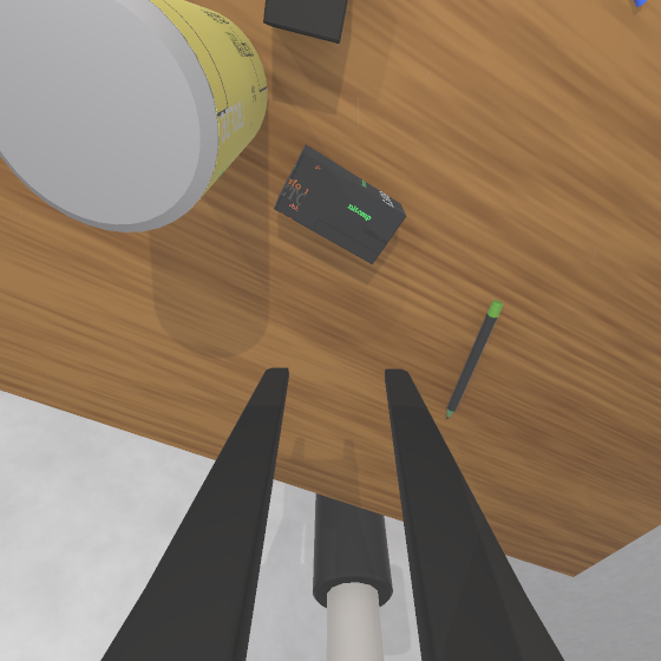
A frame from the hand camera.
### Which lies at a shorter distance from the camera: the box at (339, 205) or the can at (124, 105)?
That's the can.

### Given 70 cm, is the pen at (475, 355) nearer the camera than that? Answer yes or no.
yes

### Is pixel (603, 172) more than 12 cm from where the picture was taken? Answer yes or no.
yes

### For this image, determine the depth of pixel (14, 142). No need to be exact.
12 cm from the camera.

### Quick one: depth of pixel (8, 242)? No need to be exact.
Maybe 26 cm.

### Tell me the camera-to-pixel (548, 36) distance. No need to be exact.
Estimated at 20 cm.

